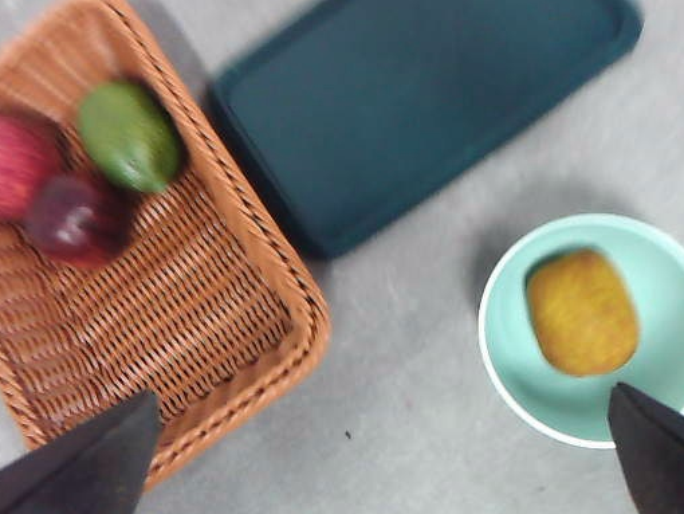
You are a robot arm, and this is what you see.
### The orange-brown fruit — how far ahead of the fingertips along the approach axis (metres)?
0.196

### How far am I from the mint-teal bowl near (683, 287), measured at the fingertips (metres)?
0.270

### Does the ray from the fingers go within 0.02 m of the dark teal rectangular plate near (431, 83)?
no

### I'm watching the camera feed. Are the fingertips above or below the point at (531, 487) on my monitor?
above

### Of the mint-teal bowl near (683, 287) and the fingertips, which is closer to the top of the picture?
the mint-teal bowl near (683, 287)

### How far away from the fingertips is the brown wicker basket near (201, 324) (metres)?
0.314

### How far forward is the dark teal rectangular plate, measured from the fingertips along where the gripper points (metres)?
0.320

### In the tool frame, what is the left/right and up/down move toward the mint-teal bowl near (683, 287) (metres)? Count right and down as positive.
[+0.163, +0.063]

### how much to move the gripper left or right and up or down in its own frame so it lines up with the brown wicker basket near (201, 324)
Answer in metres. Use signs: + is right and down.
[-0.126, +0.115]

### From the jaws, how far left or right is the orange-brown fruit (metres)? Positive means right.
+0.105

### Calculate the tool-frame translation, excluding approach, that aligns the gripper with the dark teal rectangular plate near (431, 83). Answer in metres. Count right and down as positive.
[+0.029, -0.037]

